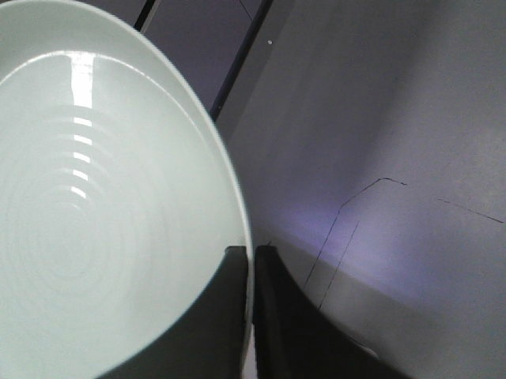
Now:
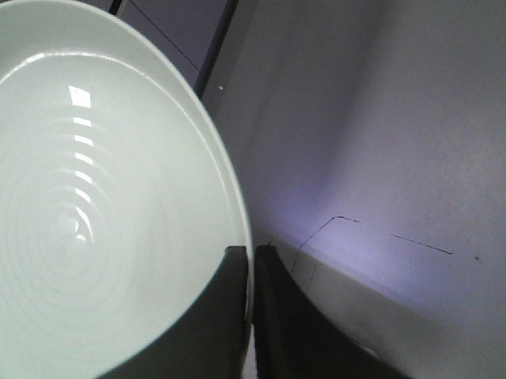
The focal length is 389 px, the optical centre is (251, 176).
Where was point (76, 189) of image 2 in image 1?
moved
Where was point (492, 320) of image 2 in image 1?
out of view
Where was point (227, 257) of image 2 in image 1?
on the gripper
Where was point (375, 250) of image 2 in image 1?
[421, 213]
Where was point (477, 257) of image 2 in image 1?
out of view
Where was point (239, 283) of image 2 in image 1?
on the gripper
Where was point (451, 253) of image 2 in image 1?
[499, 221]
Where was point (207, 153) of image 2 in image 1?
moved
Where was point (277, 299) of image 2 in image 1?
on the gripper
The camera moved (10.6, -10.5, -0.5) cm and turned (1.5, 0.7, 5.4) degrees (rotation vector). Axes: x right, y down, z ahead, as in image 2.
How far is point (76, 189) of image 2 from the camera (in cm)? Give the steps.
Same point in image 1: it moved, so can't triangulate
Estimated depth ~ 15.5 cm
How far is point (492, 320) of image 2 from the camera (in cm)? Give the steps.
Same point in image 1: out of view, so can't triangulate
Estimated depth ~ 95.0 cm
